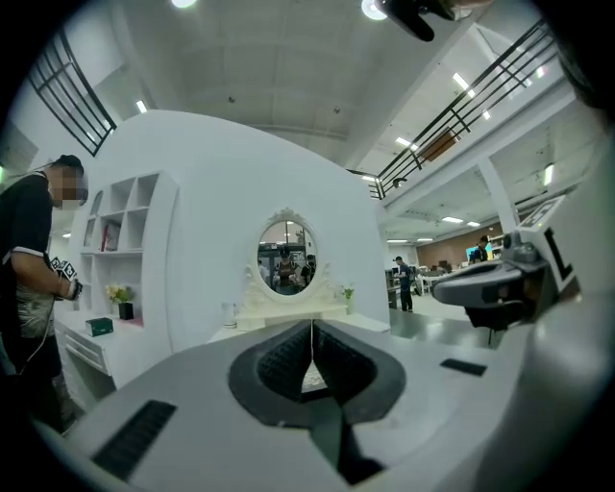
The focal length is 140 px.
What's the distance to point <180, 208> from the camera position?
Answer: 0.98 m
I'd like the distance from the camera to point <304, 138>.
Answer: 4.57 m
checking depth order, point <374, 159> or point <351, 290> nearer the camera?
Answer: Point <351, 290>
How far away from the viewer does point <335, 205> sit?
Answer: 1.30 m
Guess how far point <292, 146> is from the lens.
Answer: 1.37 m
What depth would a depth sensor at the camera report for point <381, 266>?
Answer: 1.27 m
